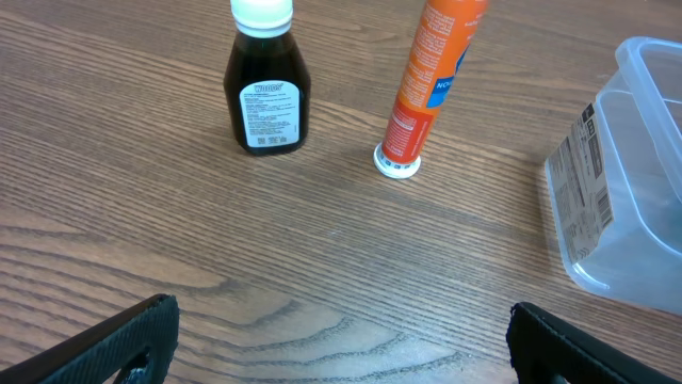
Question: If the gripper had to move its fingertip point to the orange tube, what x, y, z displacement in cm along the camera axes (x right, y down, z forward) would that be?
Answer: (4.9, -11.2, 5.7)

